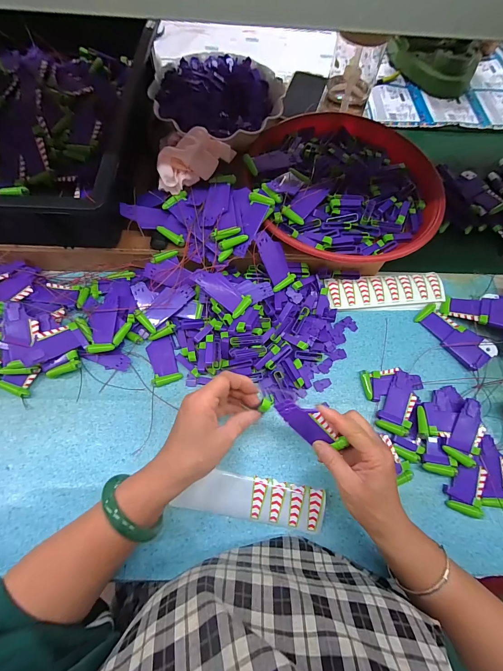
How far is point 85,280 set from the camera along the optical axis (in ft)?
1.571

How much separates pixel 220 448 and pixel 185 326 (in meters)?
0.212

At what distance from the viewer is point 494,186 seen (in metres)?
0.590

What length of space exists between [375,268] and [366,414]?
9.24 inches

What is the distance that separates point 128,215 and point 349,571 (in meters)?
0.505

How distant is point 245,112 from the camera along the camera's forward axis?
1.687 ft

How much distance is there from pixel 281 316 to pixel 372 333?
0.155 meters

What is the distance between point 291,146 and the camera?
1.651ft

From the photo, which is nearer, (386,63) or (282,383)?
(282,383)

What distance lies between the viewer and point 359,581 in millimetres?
265

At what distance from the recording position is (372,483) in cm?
28.0

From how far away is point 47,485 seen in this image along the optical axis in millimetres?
375

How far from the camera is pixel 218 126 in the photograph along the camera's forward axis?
0.508 metres

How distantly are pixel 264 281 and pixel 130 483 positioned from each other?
30.9 centimetres

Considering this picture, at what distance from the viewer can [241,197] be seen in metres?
0.436

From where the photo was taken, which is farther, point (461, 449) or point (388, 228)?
point (388, 228)

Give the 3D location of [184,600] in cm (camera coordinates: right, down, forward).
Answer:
(-5.3, 20.7, 22.4)

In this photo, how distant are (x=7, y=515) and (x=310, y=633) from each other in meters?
0.375

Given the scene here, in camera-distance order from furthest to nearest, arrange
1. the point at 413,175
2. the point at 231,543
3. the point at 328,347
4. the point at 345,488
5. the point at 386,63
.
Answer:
the point at 386,63, the point at 413,175, the point at 328,347, the point at 231,543, the point at 345,488

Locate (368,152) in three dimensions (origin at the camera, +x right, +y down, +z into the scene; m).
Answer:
(0.204, -0.316, 0.518)

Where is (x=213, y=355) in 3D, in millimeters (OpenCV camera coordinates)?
(-54, 30, 417)

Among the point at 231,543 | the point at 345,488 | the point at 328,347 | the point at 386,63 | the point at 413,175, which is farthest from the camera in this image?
the point at 386,63

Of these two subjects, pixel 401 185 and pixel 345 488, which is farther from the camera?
pixel 401 185
